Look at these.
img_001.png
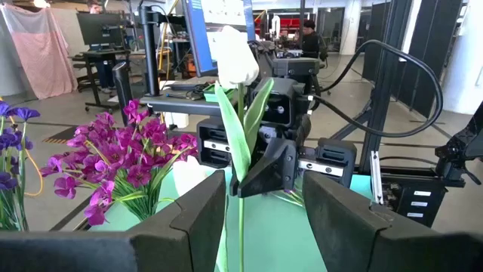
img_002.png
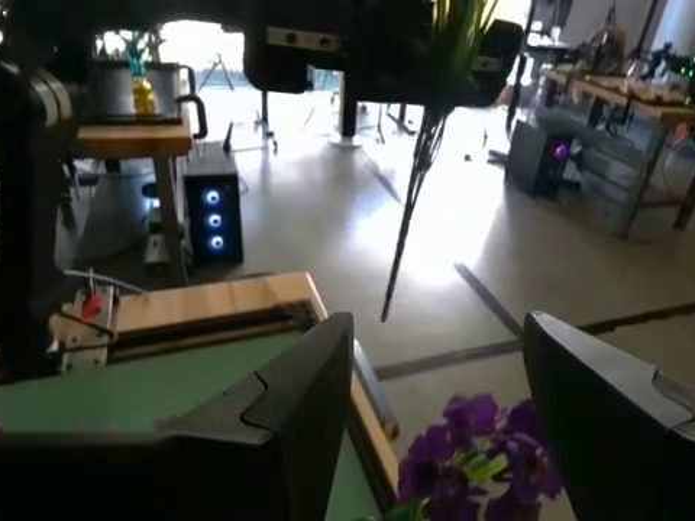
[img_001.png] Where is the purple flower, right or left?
left

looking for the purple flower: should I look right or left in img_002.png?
right

